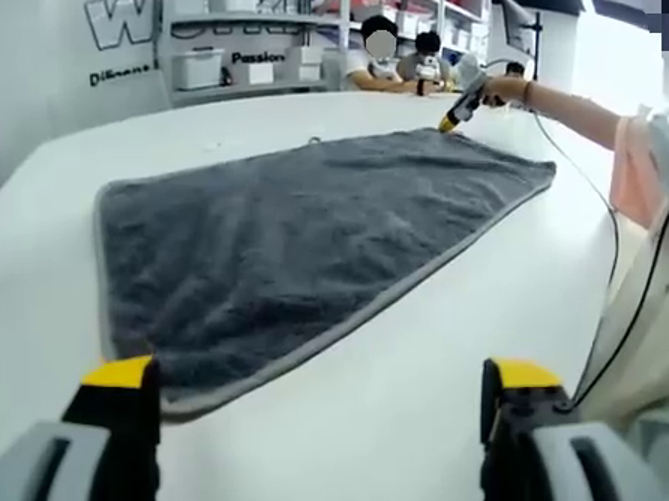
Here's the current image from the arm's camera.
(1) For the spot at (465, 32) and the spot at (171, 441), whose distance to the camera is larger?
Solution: the spot at (465, 32)
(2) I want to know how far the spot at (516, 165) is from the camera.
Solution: about 494 mm
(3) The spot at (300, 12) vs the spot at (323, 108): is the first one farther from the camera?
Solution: yes
